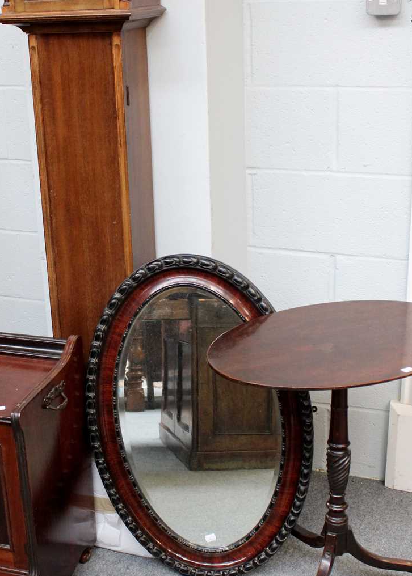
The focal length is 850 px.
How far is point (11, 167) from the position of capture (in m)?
2.48

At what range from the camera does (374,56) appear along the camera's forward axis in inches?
82.1

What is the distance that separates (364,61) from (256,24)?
29cm

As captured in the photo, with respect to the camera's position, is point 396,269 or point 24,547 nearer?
point 24,547

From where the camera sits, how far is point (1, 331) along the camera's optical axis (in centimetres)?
246

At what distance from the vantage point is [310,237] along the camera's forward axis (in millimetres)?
2300

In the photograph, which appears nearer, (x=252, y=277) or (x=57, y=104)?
(x=57, y=104)

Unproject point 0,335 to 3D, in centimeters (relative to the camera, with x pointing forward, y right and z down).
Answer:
(209, -51, 12)

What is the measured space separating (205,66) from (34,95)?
0.41 m

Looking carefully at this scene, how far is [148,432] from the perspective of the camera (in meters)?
2.11

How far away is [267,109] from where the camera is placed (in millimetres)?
2218

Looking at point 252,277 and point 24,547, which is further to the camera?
point 252,277

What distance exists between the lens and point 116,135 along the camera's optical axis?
6.15 feet

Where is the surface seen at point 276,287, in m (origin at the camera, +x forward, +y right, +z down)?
(2.39, 0.20, 0.00)

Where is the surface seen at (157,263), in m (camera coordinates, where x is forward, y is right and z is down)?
(1.97, -0.11, -0.06)

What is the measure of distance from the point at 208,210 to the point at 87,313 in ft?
1.30

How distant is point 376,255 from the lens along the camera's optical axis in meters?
2.26

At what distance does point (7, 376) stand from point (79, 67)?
74cm

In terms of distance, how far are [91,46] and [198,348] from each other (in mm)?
761

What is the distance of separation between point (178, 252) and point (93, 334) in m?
0.30

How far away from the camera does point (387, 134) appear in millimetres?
2137
